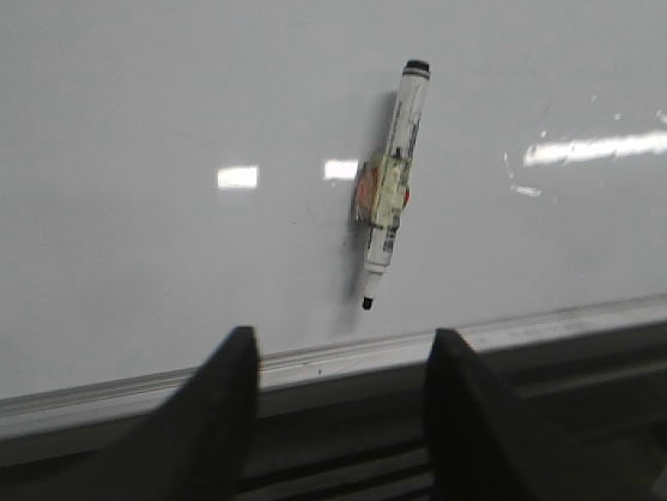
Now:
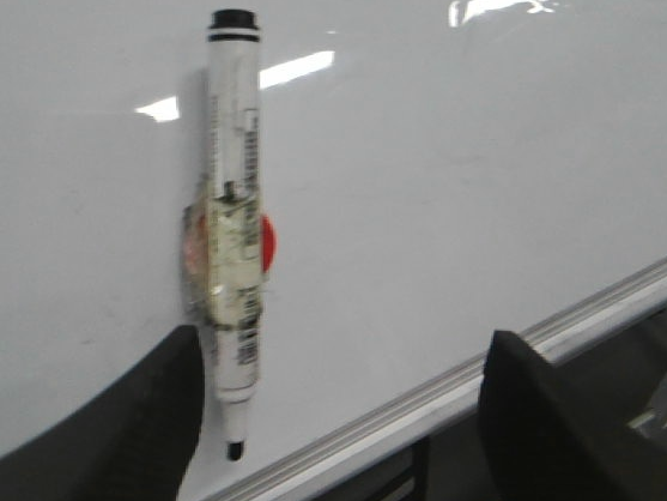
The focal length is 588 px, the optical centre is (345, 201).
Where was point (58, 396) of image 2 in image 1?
[272, 249]
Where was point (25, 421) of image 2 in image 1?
[252, 258]
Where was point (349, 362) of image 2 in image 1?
[434, 289]
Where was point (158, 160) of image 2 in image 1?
[356, 133]
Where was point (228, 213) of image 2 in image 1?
[395, 164]
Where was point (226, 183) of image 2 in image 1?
[398, 148]
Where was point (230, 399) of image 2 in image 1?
[372, 270]
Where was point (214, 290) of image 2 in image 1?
[377, 205]
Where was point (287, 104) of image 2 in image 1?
[432, 121]
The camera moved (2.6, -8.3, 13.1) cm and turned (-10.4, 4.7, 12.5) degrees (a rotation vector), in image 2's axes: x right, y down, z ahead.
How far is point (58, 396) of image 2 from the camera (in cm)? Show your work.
Match in image 1: (272, 249)
Lens distortion: small
Without the rotation = (272, 249) rotated by (10.4, -4.7, -12.5) degrees = (223, 163)
Disparity in y = 163 - 396 = -233 px
Pixels from centre = 163 - 201 = -38 px
Depth = (focal length · move down - pixels from centre · move ahead) / disparity = (588 · (-8.3) - (-38) · 13.1) / (-233) = (-4880.4 - (-497.8)) / (-233) = -4382.6 / (-233) = 18.8 cm
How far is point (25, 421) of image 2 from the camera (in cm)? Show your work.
Match in image 1: (252, 258)
Lens distortion: small
Without the rotation = (252, 258) rotated by (10.4, -4.7, -12.5) degrees = (206, 176)
Disparity in y = 176 - 421 = -245 px
Pixels from centre = 176 - 201 = -25 px
Depth = (focal length · move down - pixels from centre · move ahead) / disparity = (588 · (-8.3) - (-25) · 13.1) / (-245) = (-4880.4 - (-327.5)) / (-245) = -4552.9 / (-245) = 18.6 cm
